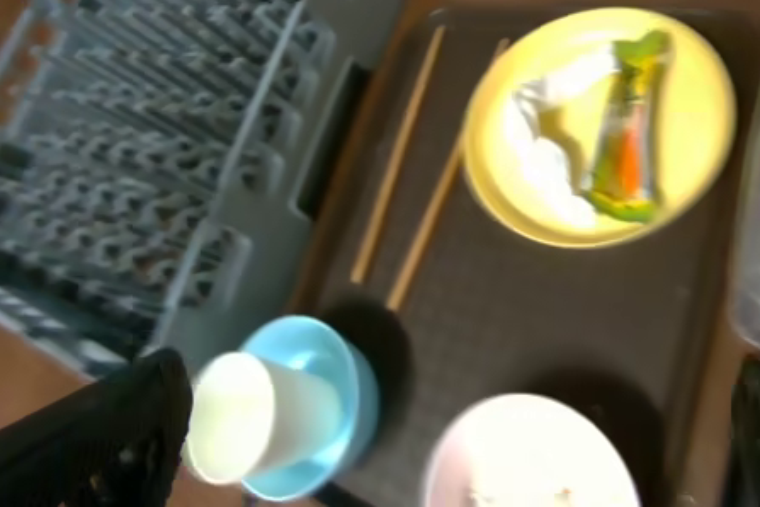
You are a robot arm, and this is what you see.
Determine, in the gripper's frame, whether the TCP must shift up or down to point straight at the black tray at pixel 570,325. down
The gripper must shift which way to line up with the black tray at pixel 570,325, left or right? right
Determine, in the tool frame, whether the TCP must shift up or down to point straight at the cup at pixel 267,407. down
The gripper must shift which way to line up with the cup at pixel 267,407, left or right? left
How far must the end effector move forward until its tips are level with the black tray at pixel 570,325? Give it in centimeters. 22.2 cm
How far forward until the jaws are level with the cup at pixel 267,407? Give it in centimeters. 17.9 cm
